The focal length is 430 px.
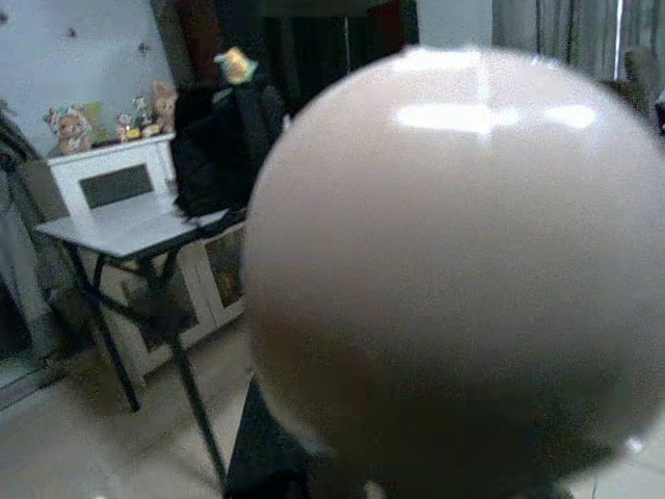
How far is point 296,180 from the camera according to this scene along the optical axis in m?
0.075

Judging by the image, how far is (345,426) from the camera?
76 mm

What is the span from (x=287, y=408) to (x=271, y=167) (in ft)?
0.158

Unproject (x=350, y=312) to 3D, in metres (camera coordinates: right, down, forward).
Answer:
(0.002, 0.010, 0.066)

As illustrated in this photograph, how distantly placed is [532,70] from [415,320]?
0.164ft

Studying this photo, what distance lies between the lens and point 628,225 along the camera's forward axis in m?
0.063

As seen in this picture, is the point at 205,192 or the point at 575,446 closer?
the point at 575,446

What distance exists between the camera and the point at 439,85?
71 mm

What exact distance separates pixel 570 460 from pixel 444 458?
2.4 centimetres

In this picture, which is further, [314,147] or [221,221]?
[221,221]

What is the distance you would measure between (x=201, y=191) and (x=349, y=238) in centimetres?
87.4

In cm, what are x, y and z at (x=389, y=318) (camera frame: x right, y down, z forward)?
(0.8, 1.0, 6.3)

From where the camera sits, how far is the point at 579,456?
0.244ft

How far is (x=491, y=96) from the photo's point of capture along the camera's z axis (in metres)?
0.067

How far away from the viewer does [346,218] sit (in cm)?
6.6

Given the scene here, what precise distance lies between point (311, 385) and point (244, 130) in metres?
0.791

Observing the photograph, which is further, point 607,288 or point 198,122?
point 198,122

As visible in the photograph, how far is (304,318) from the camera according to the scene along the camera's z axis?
7.2cm

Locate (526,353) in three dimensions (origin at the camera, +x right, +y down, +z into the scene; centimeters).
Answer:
(2.8, 1.5, 6.1)

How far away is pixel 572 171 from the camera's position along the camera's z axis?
0.063 meters

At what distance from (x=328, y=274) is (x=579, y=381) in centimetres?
4.2
